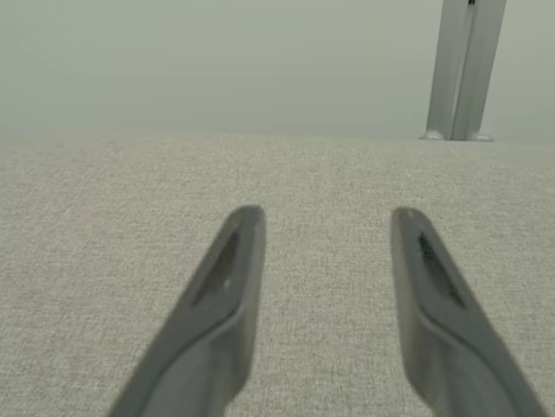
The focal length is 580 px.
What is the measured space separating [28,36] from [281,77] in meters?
0.324

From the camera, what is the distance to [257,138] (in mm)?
475

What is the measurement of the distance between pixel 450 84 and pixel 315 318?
1.843 feet

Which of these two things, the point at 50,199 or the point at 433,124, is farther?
the point at 433,124

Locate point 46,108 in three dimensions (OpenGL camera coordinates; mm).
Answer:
(-311, 136, -790)

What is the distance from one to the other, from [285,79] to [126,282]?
50.5cm

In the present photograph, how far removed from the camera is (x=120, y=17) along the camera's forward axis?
0.723 meters

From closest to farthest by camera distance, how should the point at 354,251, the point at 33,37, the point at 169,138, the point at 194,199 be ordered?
the point at 354,251
the point at 194,199
the point at 169,138
the point at 33,37

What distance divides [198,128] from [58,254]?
0.487 meters

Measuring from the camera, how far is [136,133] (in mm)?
484

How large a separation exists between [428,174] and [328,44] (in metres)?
0.380

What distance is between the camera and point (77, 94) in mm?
778

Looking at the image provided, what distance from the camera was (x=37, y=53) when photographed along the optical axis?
75.2cm

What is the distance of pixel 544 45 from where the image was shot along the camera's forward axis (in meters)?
0.715

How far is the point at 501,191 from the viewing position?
14.98 inches

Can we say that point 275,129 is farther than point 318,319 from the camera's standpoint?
Yes

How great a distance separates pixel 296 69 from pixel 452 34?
20.4cm

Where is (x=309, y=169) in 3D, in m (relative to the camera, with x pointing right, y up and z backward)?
(0.023, 0.028, -0.408)

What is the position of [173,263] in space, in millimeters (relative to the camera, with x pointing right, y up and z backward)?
(-56, -30, -316)

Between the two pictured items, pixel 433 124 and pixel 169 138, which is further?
pixel 433 124

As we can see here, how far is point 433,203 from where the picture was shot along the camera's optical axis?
0.365m

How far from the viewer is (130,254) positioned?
0.326m

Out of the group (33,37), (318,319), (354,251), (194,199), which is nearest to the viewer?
(318,319)
